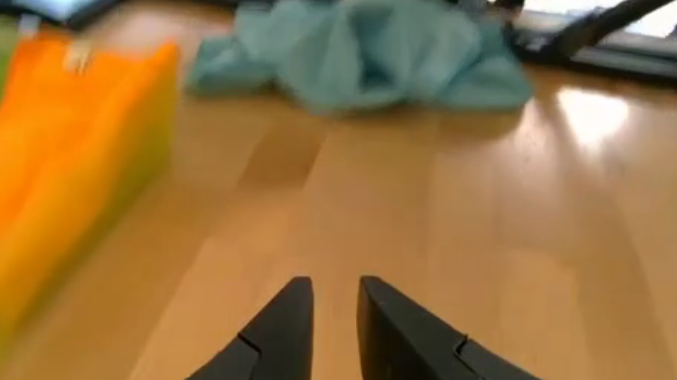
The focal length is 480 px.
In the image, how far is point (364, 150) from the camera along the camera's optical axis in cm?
40.6

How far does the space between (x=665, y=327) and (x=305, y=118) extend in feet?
0.984

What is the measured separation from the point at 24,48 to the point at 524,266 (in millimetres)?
387

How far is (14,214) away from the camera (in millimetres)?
241

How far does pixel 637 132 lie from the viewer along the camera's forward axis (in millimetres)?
489

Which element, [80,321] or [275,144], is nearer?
[80,321]

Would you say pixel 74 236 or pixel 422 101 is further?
pixel 422 101

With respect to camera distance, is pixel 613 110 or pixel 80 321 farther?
pixel 613 110

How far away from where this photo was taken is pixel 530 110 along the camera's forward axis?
49.4 centimetres

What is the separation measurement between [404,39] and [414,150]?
103 millimetres

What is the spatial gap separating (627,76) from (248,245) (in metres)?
0.483

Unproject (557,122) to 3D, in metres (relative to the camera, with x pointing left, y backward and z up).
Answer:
(-0.206, -0.482, 0.063)

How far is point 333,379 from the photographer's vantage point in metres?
0.242

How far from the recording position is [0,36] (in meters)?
0.345

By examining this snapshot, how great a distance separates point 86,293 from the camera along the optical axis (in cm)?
25.8

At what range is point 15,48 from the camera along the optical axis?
0.340 metres

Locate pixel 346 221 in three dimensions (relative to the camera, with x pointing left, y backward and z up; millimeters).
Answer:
(-5, -335, -22)

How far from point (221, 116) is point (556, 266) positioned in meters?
0.284

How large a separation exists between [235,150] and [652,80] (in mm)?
469

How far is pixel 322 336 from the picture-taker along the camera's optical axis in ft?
0.855

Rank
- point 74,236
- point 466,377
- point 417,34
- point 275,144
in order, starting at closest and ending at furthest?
1. point 466,377
2. point 74,236
3. point 275,144
4. point 417,34

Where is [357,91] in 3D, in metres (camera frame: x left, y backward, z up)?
(-0.015, -0.429, 0.085)

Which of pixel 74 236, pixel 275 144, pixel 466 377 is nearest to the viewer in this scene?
pixel 466 377
